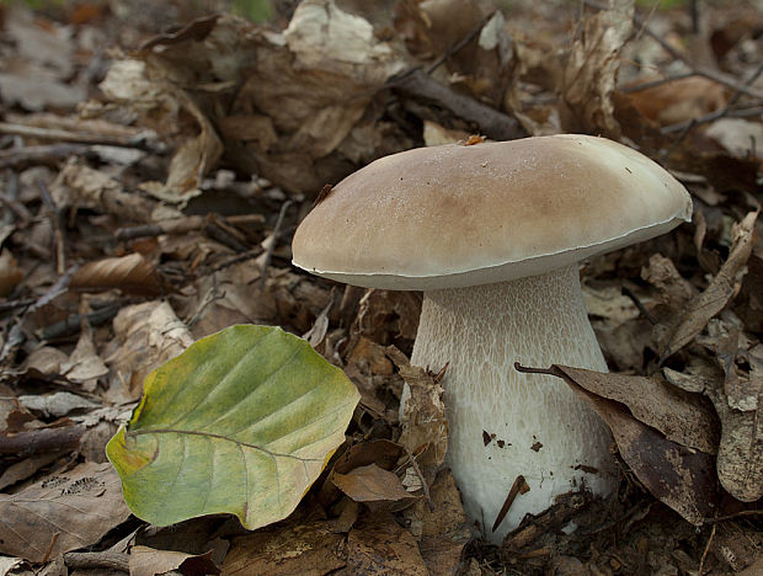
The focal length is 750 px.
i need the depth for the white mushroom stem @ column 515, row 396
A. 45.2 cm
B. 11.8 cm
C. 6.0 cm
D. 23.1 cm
D
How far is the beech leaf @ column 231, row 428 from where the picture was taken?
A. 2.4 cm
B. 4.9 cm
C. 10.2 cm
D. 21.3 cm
D
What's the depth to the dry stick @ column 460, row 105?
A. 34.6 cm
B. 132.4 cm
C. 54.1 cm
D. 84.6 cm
A
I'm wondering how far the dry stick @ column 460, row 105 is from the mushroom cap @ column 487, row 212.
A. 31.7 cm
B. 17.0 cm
B
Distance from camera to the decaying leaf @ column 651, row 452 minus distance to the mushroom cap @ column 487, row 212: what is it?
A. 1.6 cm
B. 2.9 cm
B
